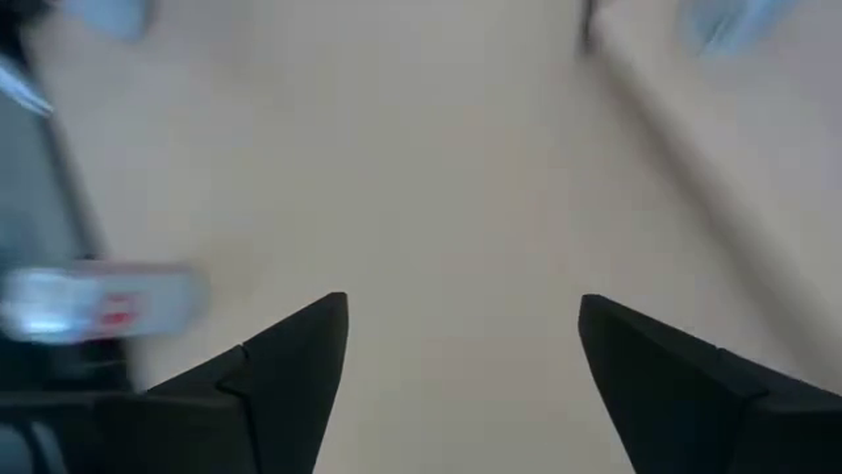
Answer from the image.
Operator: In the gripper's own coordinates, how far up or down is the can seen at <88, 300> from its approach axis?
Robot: 0.096 m down
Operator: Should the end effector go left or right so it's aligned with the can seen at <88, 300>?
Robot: Left
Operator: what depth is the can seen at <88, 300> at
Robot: About 0.310 m
